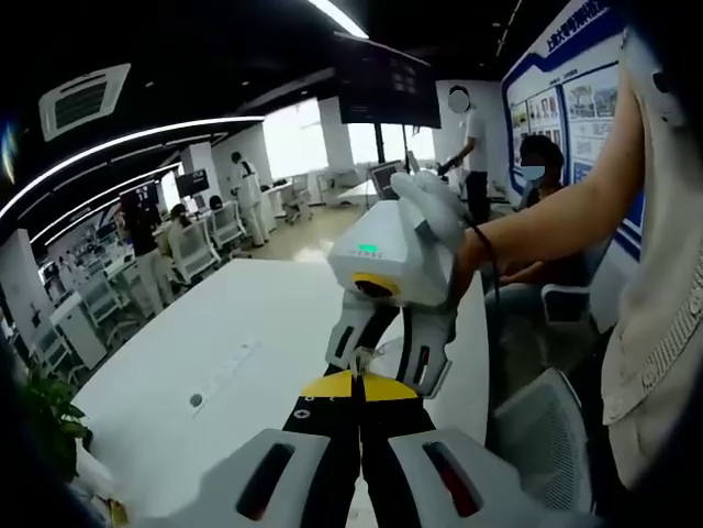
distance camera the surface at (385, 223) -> About 5.0 in.
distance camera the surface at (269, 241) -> About 149.6 in.
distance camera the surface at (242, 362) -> About 20.0 in.
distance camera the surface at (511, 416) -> About 10.2 in.
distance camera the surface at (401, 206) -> About 5.1 in.
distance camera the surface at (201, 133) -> About 172.9 in.
